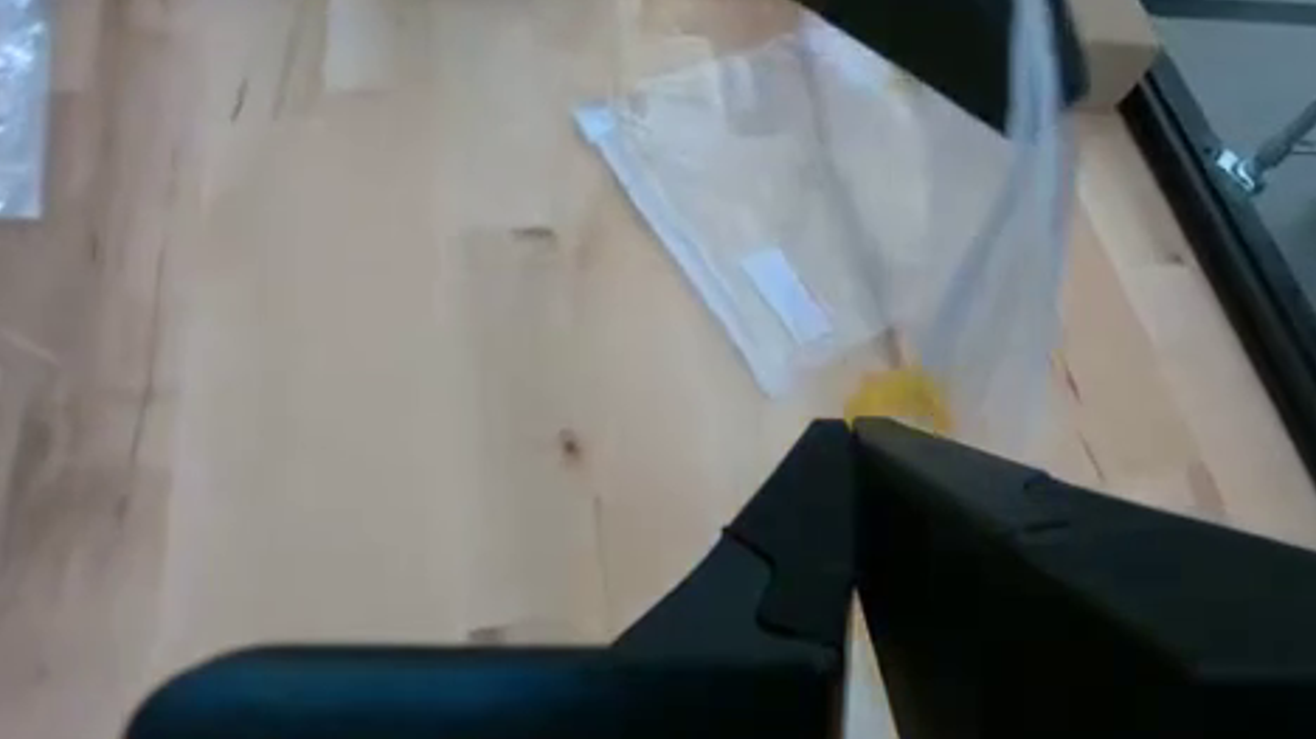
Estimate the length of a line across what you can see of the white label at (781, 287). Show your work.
Physical span ≈ 4.5 cm
Endpoints: (757, 254), (818, 338)
Span in pixels = sqrt((818 - 757)^2 + (338 - 254)^2) = 104 px
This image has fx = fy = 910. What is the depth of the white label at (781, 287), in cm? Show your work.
Distance from the camera = focal length * physical span / span in pixels = 910 * 4.5 / 104 = 39.4 cm
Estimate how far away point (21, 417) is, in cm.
29.1
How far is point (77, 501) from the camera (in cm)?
28.2
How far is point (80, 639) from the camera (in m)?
0.263
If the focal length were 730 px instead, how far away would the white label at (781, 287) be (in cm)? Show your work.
Distance from the camera = focal length * physical span / span in pixels = 730 * 4.5 / 104 = 31.6 cm
